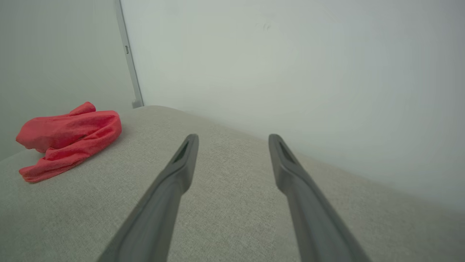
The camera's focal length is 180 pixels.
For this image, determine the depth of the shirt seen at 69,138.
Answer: It's 34.4 centimetres away.
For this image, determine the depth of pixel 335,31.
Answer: It's 40.0 centimetres away.
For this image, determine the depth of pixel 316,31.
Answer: It's 42.0 centimetres away.
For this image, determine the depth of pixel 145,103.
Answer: It's 99.2 centimetres away.
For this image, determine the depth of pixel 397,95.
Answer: It's 37.8 centimetres away.
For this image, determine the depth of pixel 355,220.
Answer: It's 24.7 centimetres away.
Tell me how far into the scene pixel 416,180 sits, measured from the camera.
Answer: Its depth is about 41.2 centimetres.
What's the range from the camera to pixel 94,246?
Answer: I'd estimate 21.0 centimetres.
